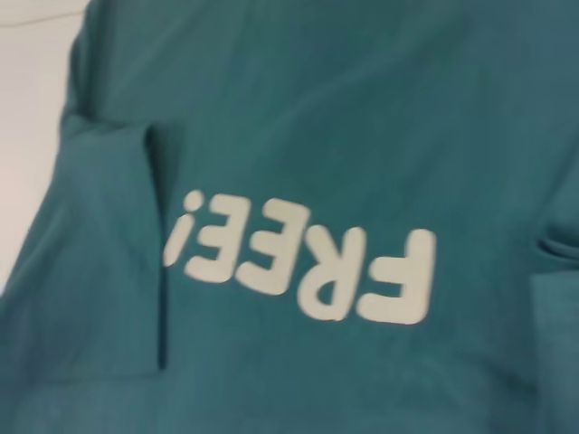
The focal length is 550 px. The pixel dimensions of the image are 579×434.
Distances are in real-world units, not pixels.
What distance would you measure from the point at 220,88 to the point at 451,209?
18.7cm

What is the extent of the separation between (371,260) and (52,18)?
1.373 ft

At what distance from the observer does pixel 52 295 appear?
1.272 feet

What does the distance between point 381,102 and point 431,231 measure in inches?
3.27

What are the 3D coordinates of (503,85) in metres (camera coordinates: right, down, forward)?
(0.103, -0.066, 0.273)

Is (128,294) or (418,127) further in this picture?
(128,294)

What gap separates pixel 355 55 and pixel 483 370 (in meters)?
0.190

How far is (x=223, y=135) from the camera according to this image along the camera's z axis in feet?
1.178

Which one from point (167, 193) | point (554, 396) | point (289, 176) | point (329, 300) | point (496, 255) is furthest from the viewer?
point (167, 193)

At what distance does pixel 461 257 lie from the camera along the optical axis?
25.6cm

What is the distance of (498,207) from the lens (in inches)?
10.06

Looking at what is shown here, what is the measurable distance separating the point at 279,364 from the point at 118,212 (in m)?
0.171

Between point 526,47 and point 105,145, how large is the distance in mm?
280

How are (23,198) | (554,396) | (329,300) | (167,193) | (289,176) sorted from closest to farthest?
(554,396) < (329,300) < (289,176) < (167,193) < (23,198)

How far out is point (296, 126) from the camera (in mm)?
331

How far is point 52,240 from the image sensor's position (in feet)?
1.314

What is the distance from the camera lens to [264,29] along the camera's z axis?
1.217 ft

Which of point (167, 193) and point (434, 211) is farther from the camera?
point (167, 193)

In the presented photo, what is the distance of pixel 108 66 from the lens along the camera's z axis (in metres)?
0.444

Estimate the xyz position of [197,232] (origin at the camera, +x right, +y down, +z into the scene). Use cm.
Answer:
(-6.1, 0.9, 34.4)

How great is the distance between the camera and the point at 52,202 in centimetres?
41.2

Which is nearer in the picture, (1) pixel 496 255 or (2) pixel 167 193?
(1) pixel 496 255

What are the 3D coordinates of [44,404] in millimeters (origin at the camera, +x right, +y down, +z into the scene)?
(-163, 121, 361)
